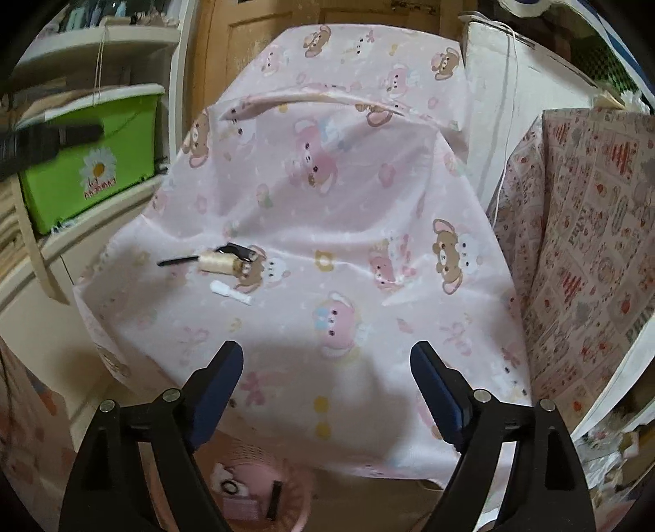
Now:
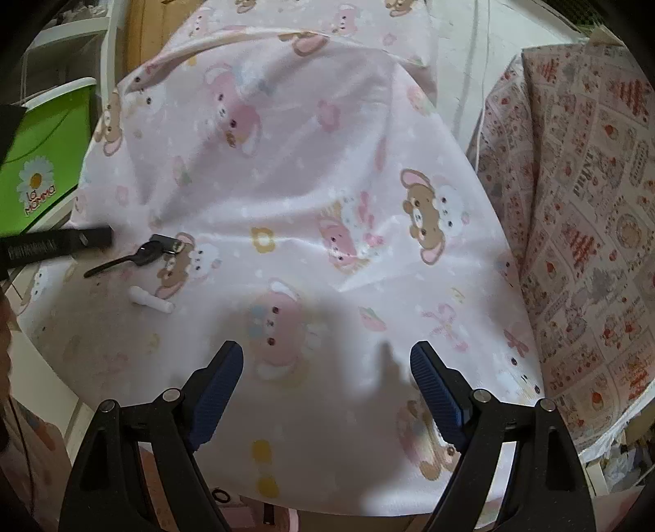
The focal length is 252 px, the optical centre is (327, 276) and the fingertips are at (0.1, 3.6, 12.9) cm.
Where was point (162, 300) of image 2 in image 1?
[244, 294]
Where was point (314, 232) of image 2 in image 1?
[364, 260]
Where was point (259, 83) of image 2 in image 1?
[339, 142]
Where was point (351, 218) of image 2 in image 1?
[395, 252]
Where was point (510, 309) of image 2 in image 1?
[509, 332]
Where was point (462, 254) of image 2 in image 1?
[475, 288]
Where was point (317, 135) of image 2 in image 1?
[377, 188]
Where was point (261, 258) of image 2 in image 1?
[322, 274]
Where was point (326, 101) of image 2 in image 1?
[387, 163]
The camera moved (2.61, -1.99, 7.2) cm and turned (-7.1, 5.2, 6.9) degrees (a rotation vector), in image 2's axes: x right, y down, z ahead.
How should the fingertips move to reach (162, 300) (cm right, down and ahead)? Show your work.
Same point in image 1: (244, 294)
Lens distortion: too large to triangulate
Estimated depth ≈ 18.0 cm
Right of the camera ≈ -13.9 cm
Down from the camera ≈ 2.0 cm
From the fingertips = (right, down, depth) - fingertips = (-13.9, 2.0, 18.0) - (0.1, 3.6, 12.9) = (-14.0, -1.6, 5.1) cm
Between the fingers? no
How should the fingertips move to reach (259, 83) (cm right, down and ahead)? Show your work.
Same point in image 1: (339, 142)
Lens distortion: too large to triangulate
Estimated depth ≈ 14.8 cm
Right of the camera ≈ -5.3 cm
Down from the camera ≈ -15.0 cm
From the fingertips = (right, down, depth) - fingertips = (-5.3, -15.0, 14.8) - (0.1, 3.6, 12.9) = (-5.4, -18.6, 1.9) cm
Between the fingers? no
